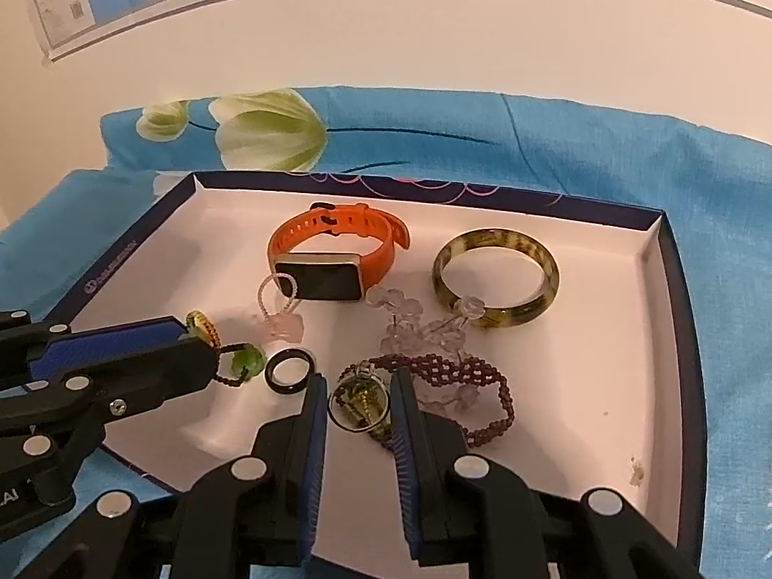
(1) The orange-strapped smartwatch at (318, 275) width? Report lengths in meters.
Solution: 0.07 m
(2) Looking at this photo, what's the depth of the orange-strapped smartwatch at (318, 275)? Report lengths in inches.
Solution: 8 in
